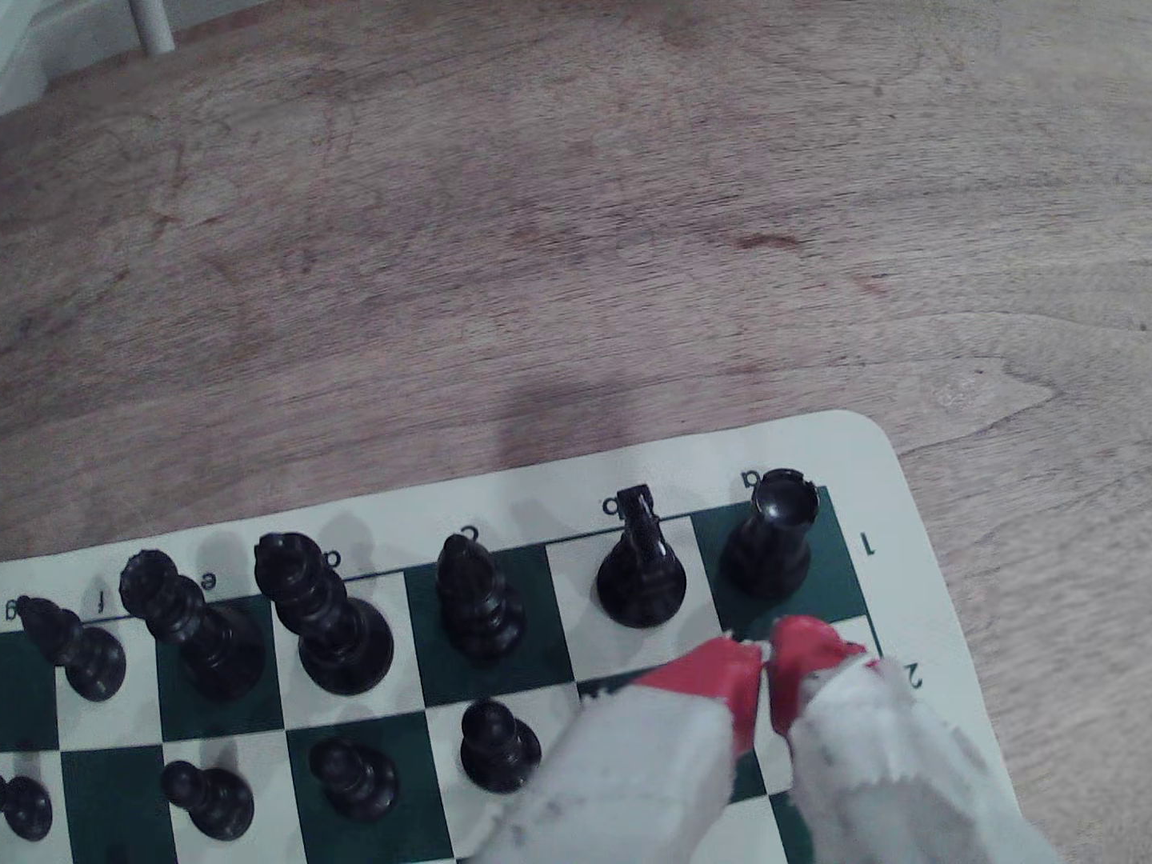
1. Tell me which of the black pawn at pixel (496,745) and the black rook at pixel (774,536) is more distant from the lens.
the black rook
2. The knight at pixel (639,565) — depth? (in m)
0.229 metres
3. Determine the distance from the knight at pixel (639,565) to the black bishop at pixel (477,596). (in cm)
4.0 centimetres
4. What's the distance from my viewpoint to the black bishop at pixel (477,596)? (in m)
0.212 metres
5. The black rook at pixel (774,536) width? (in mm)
18 millimetres
